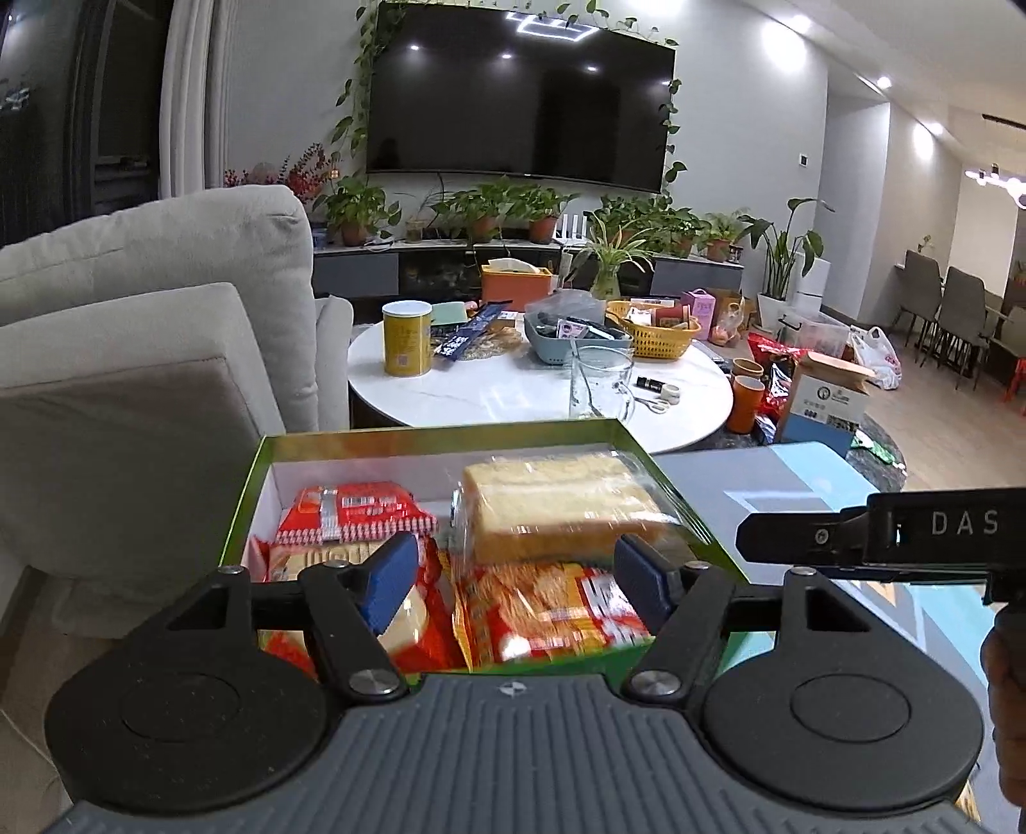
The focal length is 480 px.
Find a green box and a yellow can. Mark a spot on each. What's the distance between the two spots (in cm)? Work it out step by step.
Green box: pixel (443, 433), depth ≈ 34.1 cm
Yellow can: pixel (406, 346), depth ≈ 77.4 cm
Gap across the image ≈ 19.0 cm
Depth gap = 77.4 - 34.1 = 43.3 cm
Total distance = sqrt(gap across the image^2 + depth gap^2) = sqrt(19.0^2 + 43.3^2) = 47.3 cm
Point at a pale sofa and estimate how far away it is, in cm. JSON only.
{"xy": [148, 359], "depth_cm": 23.8}
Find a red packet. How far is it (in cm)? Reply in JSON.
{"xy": [353, 510], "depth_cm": 26.4}
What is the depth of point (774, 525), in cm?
13.4
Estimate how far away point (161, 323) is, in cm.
25.1
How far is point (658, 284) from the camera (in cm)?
241.3
